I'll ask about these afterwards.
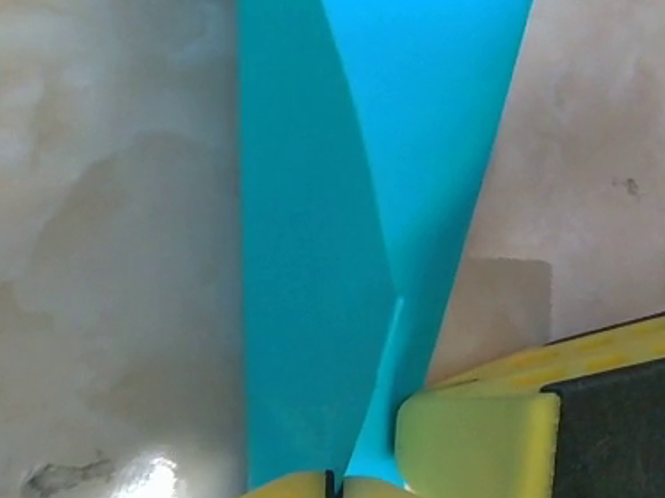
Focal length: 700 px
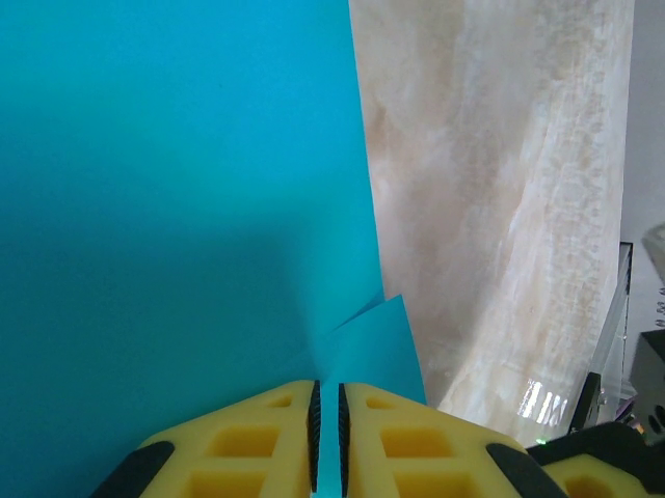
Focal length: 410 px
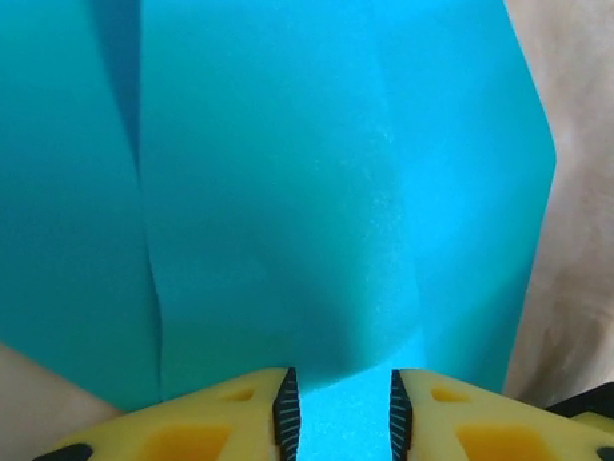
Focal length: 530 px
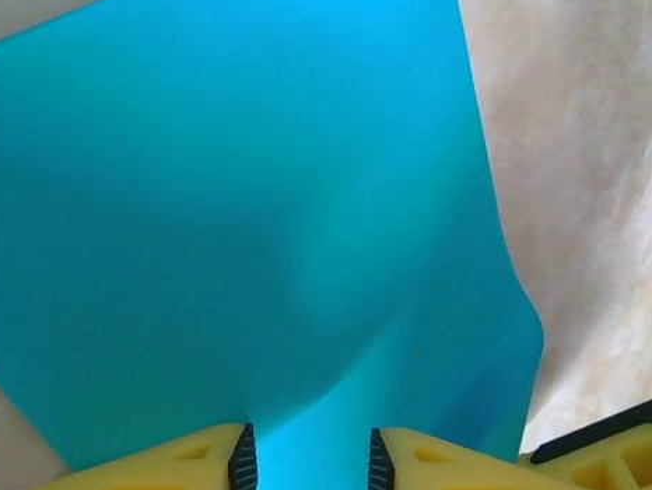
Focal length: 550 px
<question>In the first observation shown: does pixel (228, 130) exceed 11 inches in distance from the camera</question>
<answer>No</answer>
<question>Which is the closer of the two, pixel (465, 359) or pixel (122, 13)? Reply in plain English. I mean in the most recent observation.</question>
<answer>Pixel (122, 13) is closer to the camera.</answer>
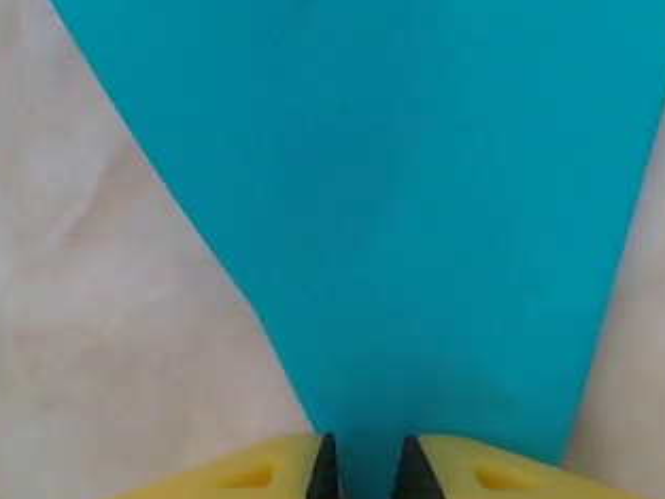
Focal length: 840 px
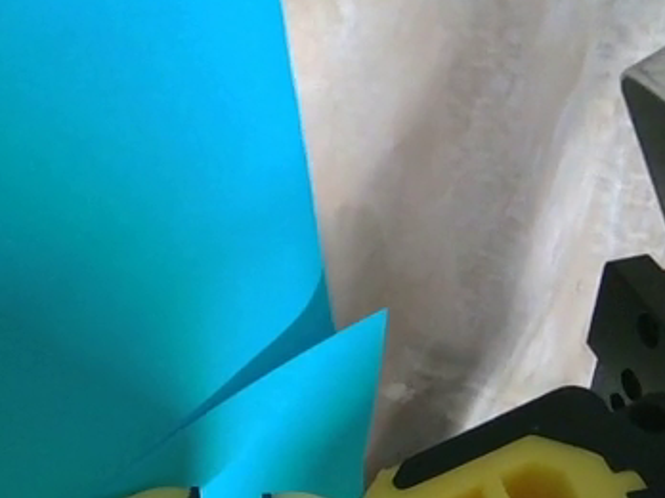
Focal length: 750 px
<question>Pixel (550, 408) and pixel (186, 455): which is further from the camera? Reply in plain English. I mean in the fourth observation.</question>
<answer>Pixel (550, 408), I'd say.</answer>
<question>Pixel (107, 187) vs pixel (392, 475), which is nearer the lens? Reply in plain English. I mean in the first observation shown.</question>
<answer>That would be pixel (107, 187).</answer>
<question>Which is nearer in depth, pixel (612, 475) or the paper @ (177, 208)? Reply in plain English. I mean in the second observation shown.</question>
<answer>Closer: the paper @ (177, 208)</answer>
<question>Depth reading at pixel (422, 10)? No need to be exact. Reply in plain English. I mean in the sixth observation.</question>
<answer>Close to 5 inches.</answer>
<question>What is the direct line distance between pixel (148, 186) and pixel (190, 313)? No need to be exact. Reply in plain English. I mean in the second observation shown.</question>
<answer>They're about 1 inch apart.</answer>
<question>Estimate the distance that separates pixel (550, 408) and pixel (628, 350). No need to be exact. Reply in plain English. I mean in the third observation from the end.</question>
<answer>2 inches or so.</answer>
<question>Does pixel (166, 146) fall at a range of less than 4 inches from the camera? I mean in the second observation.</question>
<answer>Yes</answer>
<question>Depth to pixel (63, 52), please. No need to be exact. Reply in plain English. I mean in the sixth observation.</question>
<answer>3 inches from the camera.</answer>
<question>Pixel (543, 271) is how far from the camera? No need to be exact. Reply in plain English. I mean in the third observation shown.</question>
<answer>6 inches.</answer>
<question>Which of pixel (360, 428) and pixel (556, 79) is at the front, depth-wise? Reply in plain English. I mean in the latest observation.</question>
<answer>That's pixel (360, 428).</answer>
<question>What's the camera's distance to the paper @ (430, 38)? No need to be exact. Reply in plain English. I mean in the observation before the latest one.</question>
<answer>About 3 inches from the camera.</answer>
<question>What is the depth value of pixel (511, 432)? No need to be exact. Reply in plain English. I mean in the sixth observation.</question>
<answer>Approximately 5 inches.</answer>
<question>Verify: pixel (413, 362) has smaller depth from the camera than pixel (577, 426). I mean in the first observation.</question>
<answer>No</answer>
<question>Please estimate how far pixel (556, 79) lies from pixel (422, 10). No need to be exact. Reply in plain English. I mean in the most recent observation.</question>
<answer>About 3 inches apart.</answer>
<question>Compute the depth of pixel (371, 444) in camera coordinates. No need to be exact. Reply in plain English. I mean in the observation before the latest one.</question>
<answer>The depth is 4 inches.</answer>
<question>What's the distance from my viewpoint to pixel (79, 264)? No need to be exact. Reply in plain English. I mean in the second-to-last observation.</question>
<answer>Maybe 4 inches.</answer>
